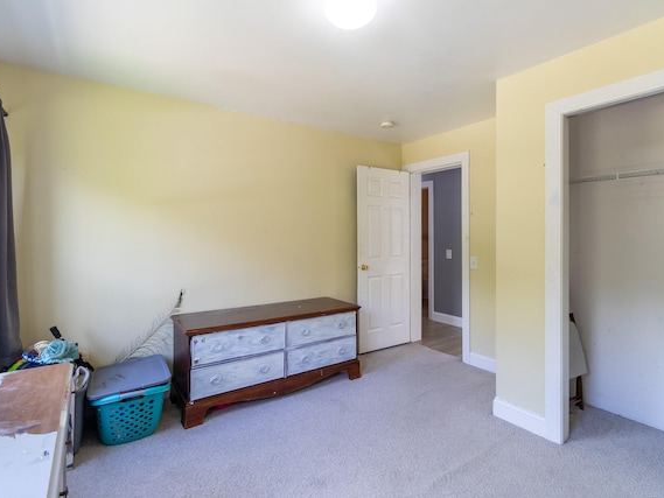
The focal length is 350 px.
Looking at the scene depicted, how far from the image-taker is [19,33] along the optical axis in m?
1.95

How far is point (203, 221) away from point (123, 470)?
5.78 feet

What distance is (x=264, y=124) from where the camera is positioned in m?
3.26

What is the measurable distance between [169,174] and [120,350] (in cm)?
138

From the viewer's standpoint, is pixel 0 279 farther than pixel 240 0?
Yes

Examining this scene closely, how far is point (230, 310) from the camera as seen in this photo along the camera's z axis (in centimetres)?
301

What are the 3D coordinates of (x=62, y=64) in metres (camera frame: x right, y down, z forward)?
(-1.72, -1.18, 2.30)

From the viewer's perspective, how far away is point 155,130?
9.05 feet

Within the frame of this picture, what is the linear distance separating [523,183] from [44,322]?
332cm

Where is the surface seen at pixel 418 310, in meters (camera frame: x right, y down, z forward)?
(1.04, 0.75, 4.24)

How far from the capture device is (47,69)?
2.36m

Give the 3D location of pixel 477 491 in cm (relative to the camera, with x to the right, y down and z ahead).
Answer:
(73, 121, 175)

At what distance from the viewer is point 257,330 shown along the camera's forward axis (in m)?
2.68

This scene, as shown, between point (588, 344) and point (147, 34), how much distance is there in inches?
142

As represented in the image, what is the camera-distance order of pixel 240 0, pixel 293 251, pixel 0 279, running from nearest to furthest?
1. pixel 240 0
2. pixel 0 279
3. pixel 293 251

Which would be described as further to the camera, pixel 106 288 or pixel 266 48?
pixel 106 288

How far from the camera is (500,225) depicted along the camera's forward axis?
2.46 m

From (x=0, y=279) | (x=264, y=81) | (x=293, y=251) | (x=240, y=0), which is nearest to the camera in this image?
(x=240, y=0)

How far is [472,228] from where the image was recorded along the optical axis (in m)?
3.49

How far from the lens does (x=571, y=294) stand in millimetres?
2764

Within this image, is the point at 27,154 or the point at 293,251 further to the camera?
the point at 293,251

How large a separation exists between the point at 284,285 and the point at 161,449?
1632 millimetres

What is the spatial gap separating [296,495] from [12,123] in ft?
9.22
